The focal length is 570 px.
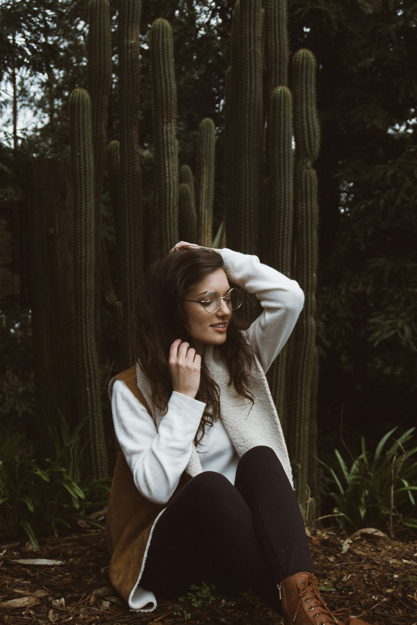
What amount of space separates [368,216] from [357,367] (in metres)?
1.15

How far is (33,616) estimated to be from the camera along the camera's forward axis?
1892 millimetres

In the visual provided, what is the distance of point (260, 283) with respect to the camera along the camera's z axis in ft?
6.71

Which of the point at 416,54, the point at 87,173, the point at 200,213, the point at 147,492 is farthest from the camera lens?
the point at 416,54

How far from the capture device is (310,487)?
3.29 m

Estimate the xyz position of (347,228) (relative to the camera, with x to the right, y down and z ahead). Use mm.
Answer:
(1040, -627, 4281)

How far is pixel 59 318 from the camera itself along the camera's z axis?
3008 millimetres

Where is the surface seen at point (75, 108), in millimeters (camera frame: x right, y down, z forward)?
(-667, -1027, 2883)

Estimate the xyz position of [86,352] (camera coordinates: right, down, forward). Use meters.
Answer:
(-0.62, 0.20, 2.91)

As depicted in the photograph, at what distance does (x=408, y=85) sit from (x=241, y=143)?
1816 millimetres

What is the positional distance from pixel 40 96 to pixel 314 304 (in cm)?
533

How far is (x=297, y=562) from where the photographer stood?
5.49 ft

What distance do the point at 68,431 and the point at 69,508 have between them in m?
0.38

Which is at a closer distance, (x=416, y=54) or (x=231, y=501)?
(x=231, y=501)

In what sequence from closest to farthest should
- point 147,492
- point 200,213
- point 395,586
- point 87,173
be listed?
point 147,492, point 395,586, point 87,173, point 200,213

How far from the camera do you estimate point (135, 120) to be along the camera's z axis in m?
3.06

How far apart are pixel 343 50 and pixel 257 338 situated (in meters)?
3.19

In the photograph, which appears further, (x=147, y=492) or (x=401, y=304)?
(x=401, y=304)

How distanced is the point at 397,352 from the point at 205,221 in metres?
1.64

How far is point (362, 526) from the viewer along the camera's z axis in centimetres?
306

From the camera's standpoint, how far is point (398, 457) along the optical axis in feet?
12.1

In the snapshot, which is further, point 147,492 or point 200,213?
point 200,213

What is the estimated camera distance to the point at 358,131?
4473mm
